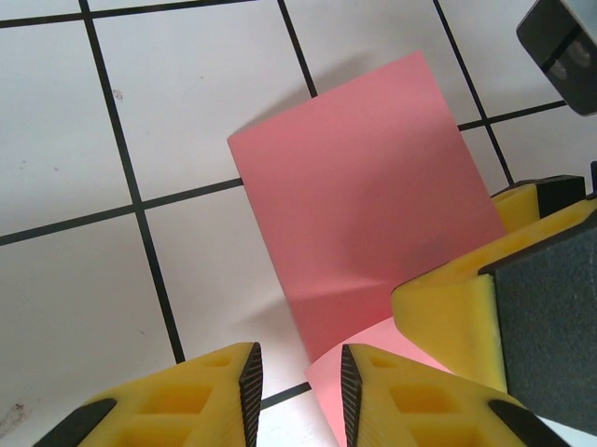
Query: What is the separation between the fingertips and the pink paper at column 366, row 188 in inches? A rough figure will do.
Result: ~4 inches
